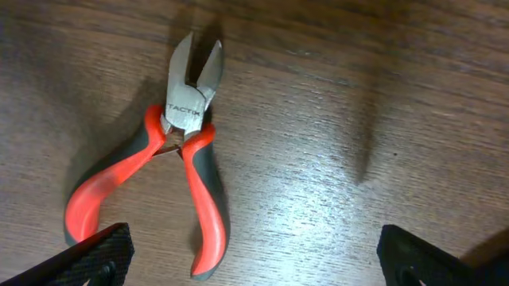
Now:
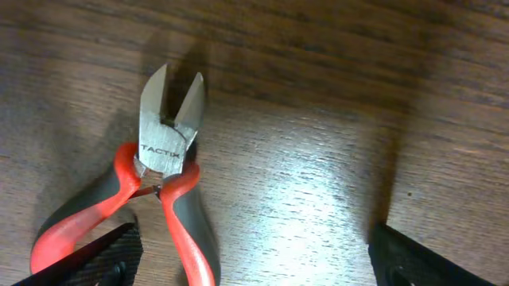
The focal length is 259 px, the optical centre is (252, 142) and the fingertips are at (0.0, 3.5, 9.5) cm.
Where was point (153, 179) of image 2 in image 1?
[173, 141]
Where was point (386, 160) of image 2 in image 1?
[374, 123]
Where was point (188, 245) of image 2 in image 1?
[204, 199]
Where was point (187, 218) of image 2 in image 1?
[204, 172]
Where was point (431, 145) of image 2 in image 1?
[412, 109]
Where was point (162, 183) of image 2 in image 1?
[183, 142]
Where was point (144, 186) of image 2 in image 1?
[167, 143]
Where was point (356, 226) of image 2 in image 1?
[350, 186]
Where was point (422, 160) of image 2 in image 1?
[405, 123]
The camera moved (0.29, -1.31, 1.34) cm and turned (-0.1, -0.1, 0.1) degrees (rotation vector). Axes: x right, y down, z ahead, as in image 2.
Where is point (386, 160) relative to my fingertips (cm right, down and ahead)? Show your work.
Match in image 1: (374, 123)
Lens distortion: small
With the camera's turn undone = (374, 123) rotated by (0.1, 0.1, -0.1) degrees = (375, 122)
Parallax in y = 122 - 160 = -38 px
Pixels from centre = 122 - 142 = -20 px
Depth = (focal length * move down - pixels from centre * move ahead) / parallax = (259 * (-1.31) - (-20) * 1.34) / (-38) = (-339.29 - (-26.8)) / (-38) = -312.49 / (-38) = 8.2 cm
Right of the camera = (x - centre x) * depth / focal length = (386 - 252) * 8.2 / 259 = 4.2 cm
Down from the camera = (y - centre y) * depth / focal length = (160 - 142) * 8.2 / 259 = 0.6 cm
Offset = (right, down, depth) - fingertips = (4.2, 0.6, 8.2) - (0.0, 3.5, 9.5) = (4.2, -2.9, -1.3) cm
Between the fingers? no
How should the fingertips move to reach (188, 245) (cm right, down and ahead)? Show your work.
Match in image 1: (204, 199)
Lens distortion: small
With the camera's turn undone = (204, 199) rotated by (0.1, 0.1, -0.1) degrees = (205, 199)
Parallax in y = 199 - 245 = -46 px
Pixels from centre = 199 - 142 = 57 px
Depth = (focal length * move down - pixels from centre * move ahead) / parallax = (259 * (-1.31) - 57 * 1.34) / (-46) = (-339.29 - 76.38) / (-46) = -415.67 / (-46) = 9.0 cm
Right of the camera = (x - centre x) * depth / focal length = (188 - 252) * 9.0 / 259 = -2.2 cm
Down from the camera = (y - centre y) * depth / focal length = (245 - 142) * 9.0 / 259 = 3.6 cm
Offset = (right, down, depth) - fingertips = (-2.2, 3.6, 9.0) - (0.0, 3.5, 9.5) = (-2.2, 0.1, -0.5) cm
Between the fingers? maybe
